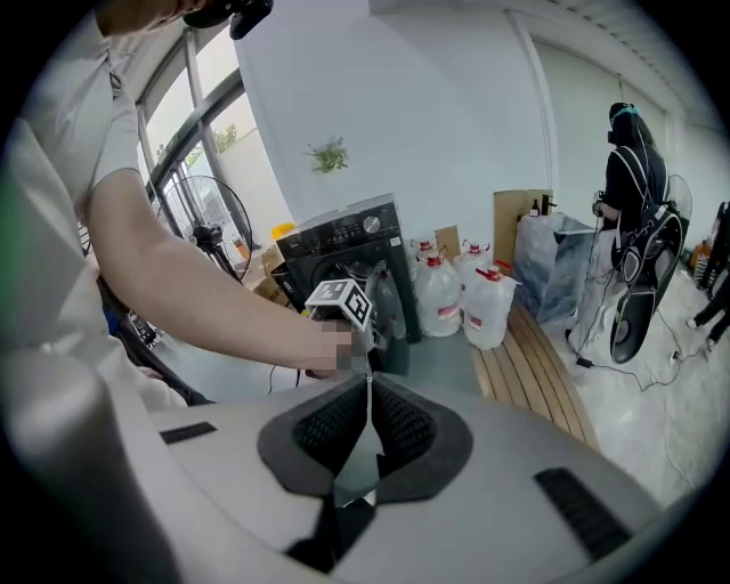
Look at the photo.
Operator: Compute the depth of the spot at pixel (240, 391) in camera coordinates. Reply in plain English.
Robot: Roughly 104.0cm from the viewpoint.
Operator: What is the depth value of the spot at pixel (471, 181)? Reply in plain English.
Robot: Roughly 105.4cm from the viewpoint.
Operator: How much distance separates the camera from the spot at pixel (431, 243)? Reply in plain English.
Robot: That's 109.2cm.
Operator: depth of the spot at pixel (335, 256)
Reply in plain English.
Robot: The spot at pixel (335, 256) sits about 75.0cm away.
Operator: I want to know how far the spot at pixel (366, 243) is from the camera. Reply in plain English.
Robot: I'd estimate 70.1cm.
Operator: Find the depth of the spot at pixel (224, 221). Reply in plain English.
Robot: That's 173.7cm.
Operator: How far apart are the spot at pixel (335, 256) and the spot at pixel (366, 243) in real space, point to point? Reply in plain English.
Robot: Somewhere around 15.2cm.
